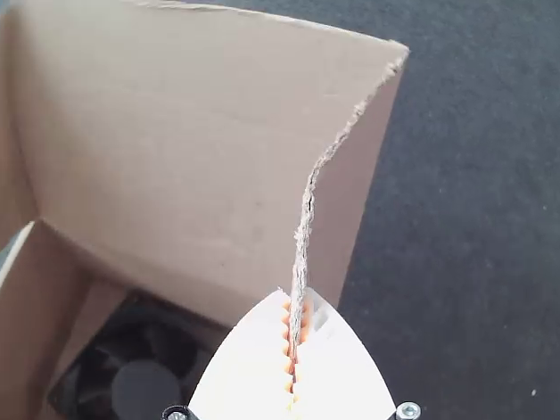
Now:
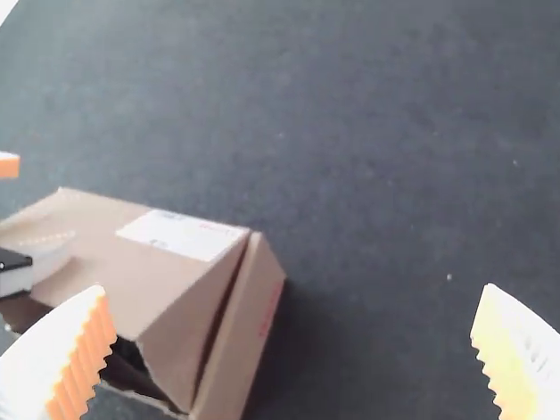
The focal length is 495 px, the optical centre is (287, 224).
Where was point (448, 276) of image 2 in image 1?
[533, 392]
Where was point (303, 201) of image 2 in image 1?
[383, 270]
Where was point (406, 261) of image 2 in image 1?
[493, 370]
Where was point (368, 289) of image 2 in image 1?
[447, 400]
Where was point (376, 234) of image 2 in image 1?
[466, 330]
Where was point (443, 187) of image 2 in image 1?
[546, 280]
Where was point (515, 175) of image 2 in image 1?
out of view
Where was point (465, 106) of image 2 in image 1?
out of view
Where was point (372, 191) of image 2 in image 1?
[468, 272]
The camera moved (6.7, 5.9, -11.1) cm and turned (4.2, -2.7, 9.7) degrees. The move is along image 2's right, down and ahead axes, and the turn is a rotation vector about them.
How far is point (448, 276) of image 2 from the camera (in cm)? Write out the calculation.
Match in image 1: (533, 392)
Lens distortion: too large to triangulate
Estimated depth ~ 36.0 cm
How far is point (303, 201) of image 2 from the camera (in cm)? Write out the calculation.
Match in image 1: (383, 270)
Lens distortion: small
With the camera's turn undone = (383, 270) rotated by (-4.2, 2.7, -9.7) degrees = (418, 288)
Shift in x = 418 - 303 = 115 px
Pixels from centre = 418 - 287 = 131 px
Depth = (focal length * move right - pixels from centre * move ahead) / shift = (495 * 6.7 - 131 * (-11.1)) / 115 = (3316.5 - (-1454.1)) / 115 = 4770.6 / 115 = 41.5 cm
